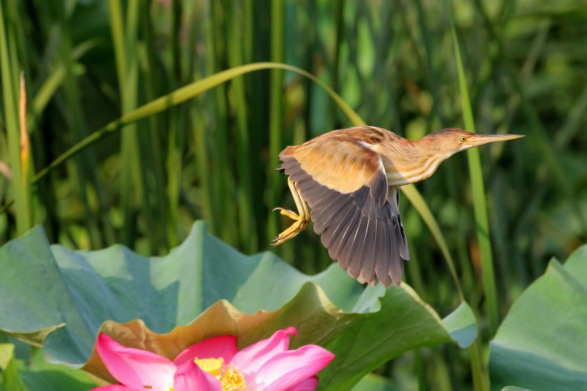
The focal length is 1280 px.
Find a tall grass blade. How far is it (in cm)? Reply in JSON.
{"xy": [479, 200], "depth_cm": 128.1}
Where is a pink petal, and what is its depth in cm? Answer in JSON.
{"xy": [263, 351], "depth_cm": 110.1}
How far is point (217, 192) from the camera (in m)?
1.566
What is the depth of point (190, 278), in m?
1.389
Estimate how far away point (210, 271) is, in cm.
141.1
